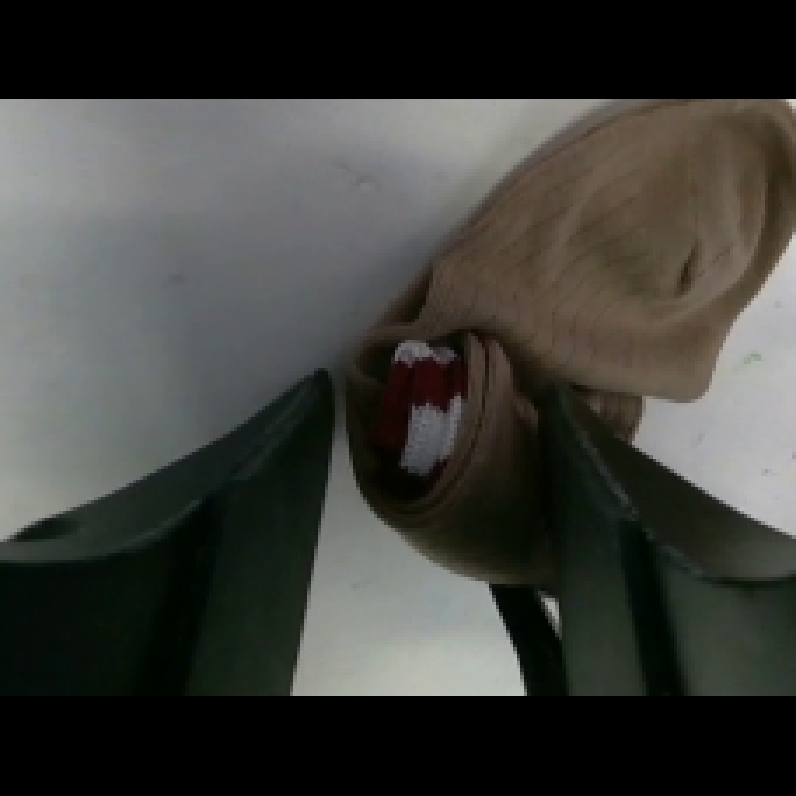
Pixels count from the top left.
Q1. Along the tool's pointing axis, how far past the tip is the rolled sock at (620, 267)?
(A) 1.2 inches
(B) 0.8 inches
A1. (A) 1.2 inches

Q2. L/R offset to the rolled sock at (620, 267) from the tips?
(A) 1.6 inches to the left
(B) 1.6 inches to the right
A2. (B) 1.6 inches to the right

